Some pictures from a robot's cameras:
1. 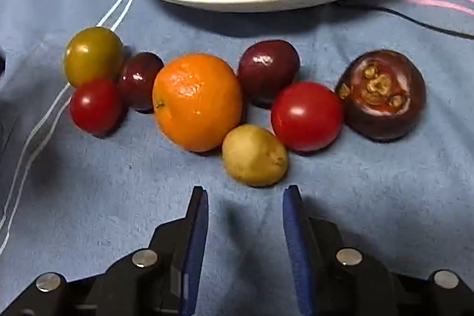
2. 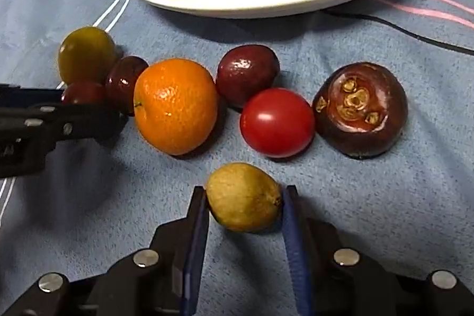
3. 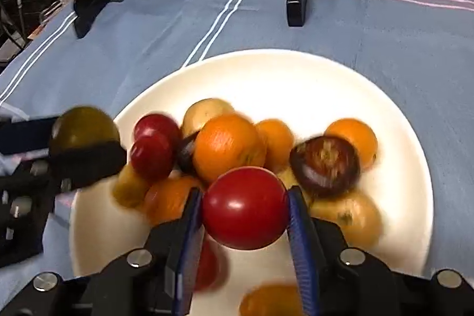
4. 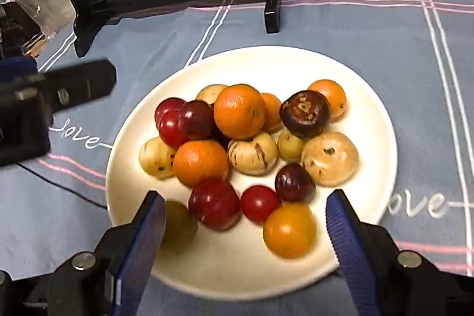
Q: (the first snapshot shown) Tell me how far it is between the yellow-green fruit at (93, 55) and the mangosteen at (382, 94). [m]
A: About 0.156m apart.
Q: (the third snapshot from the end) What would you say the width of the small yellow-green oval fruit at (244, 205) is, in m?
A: Close to 0.026m.
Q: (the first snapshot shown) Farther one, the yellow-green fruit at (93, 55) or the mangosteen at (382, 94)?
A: It would be the yellow-green fruit.
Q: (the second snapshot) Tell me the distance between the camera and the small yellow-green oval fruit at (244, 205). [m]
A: Looks like 0.106m.
